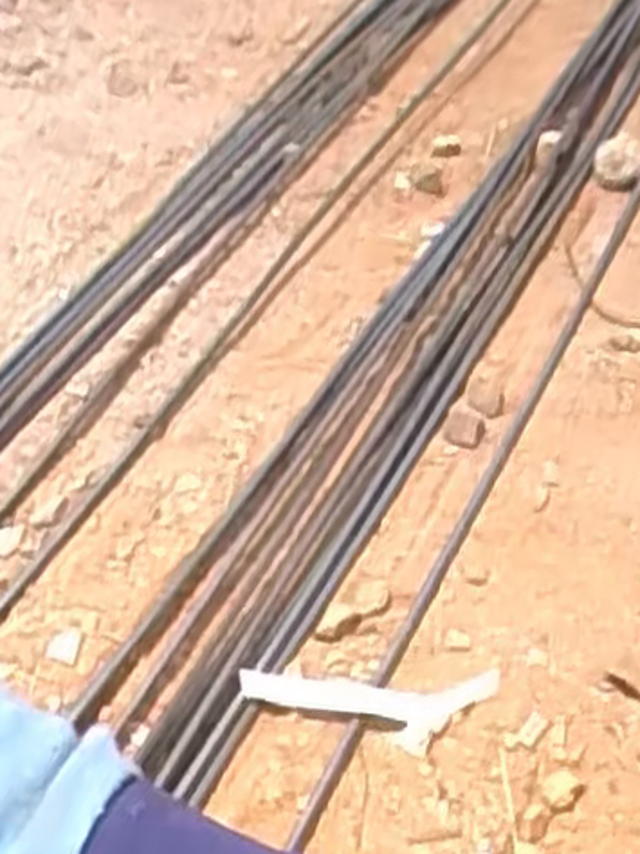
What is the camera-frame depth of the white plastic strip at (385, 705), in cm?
70.3
